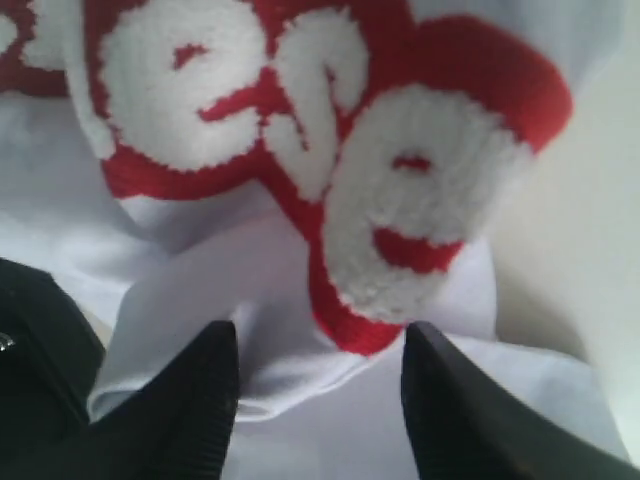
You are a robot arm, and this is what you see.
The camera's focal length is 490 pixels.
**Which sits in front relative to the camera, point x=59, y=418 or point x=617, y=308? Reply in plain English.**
Point x=617, y=308 sits closer.

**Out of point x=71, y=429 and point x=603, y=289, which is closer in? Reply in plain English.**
Point x=603, y=289 is nearer the lens.

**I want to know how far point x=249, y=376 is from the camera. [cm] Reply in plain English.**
13.0 cm from the camera.

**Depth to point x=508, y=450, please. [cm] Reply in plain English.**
Maybe 6.7 cm.

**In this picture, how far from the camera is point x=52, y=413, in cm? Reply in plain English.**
About 22.5 cm from the camera.

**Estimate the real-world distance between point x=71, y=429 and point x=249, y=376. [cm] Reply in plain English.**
Somewhere around 15.0 cm.

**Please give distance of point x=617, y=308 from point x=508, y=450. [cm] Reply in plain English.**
Around 15.6 cm, point to point.

